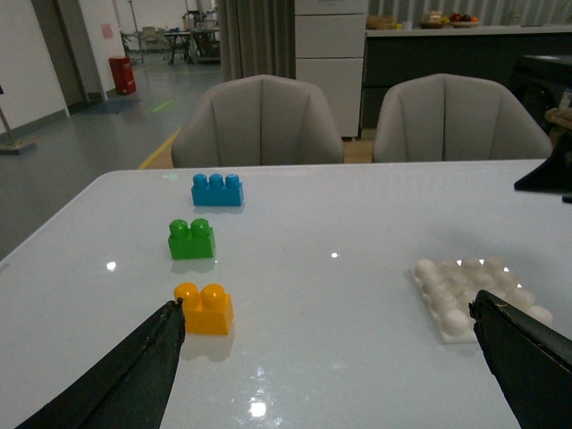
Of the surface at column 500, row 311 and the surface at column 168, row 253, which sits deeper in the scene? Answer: surface at column 168, row 253
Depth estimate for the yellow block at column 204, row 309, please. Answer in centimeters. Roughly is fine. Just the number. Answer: 40
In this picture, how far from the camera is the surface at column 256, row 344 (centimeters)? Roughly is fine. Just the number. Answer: 41
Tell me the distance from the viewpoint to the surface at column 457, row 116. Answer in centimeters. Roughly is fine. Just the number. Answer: 97
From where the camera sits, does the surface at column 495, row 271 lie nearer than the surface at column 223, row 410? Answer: no
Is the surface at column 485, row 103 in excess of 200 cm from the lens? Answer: no
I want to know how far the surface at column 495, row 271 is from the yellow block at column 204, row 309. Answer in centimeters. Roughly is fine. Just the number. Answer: 37
